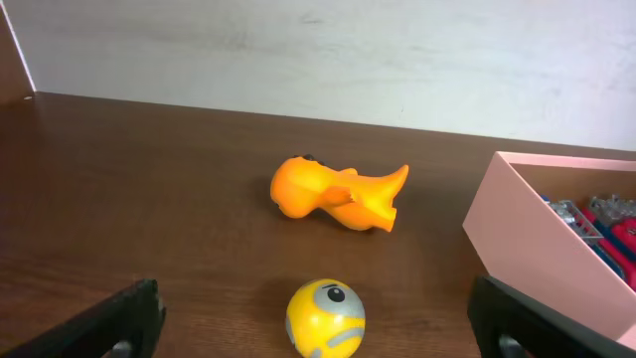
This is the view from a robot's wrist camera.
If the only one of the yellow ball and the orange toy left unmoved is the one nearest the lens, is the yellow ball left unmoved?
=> Yes.
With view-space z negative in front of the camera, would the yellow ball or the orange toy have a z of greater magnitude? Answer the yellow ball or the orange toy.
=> The orange toy.
